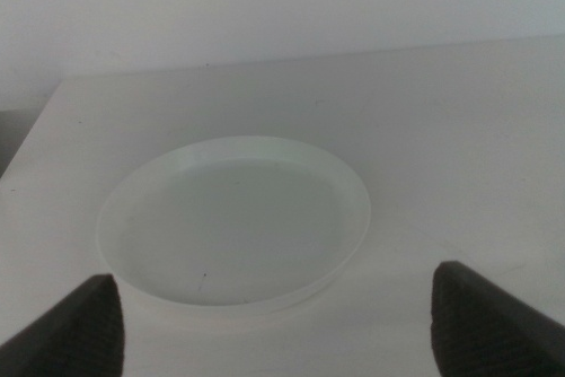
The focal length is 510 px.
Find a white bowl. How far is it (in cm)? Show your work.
Position in the image: (234, 220)
Endpoints: (97, 225), (367, 225)
Apparent size = 367 - 97 = 270 px
Real size ≈ 18.3 cm
Depth = focal length · real size / apparent size = 510 · 18.3 / 270 = 34.6 cm
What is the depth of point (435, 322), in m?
0.116
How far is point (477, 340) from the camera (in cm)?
9.7
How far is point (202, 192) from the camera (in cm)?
39.8
